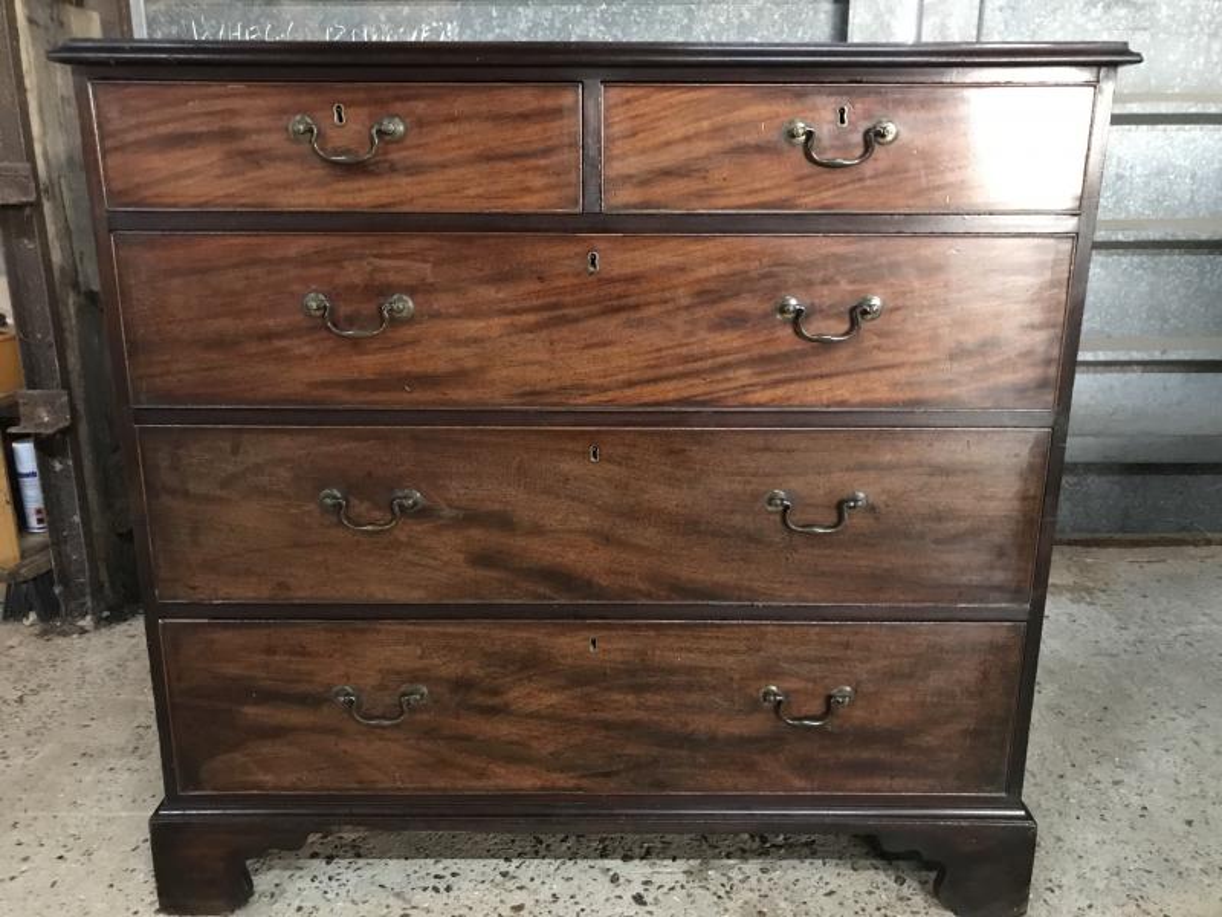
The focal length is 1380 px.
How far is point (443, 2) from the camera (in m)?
2.184
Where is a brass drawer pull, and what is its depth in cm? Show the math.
Position in the image: (376, 135)
Edge pixels: (290, 136), (407, 132)
Apparent size = √((407 - 290)² + (136 - 132)²) = 117 px
True size ≈ 12.2 cm
Distance from the camera = focal length · true size / apparent size = 1380 · 12.2 / 117 = 143.9 cm
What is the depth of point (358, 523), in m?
1.575
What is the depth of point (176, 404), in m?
1.535
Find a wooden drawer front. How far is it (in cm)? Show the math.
Position in the image: (596, 318)
Edge pixels: (122, 311), (1062, 318)
Apparent size = √((1062 - 122)² + (318 - 311)²) = 940 px
True size ≈ 103.2 cm
Distance from the camera = focal length · true size / apparent size = 1380 · 103.2 / 940 = 151.5 cm
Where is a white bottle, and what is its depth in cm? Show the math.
Position in the image: (29, 485)
Edge pixels: (20, 440), (38, 531)
Apparent size = √((38 - 20)² + (531 - 440)²) = 93 px
True size ≈ 16.2 cm
Distance from the camera = focal length · true size / apparent size = 1380 · 16.2 / 93 = 240.4 cm
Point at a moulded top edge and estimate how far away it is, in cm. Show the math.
Position in the image: (584, 55)
Edge pixels: (49, 55), (1134, 55)
Apparent size = 1134 - 49 = 1085 px
True size ≈ 112.3 cm
Distance from the camera = focal length · true size / apparent size = 1380 · 112.3 / 1085 = 142.8 cm
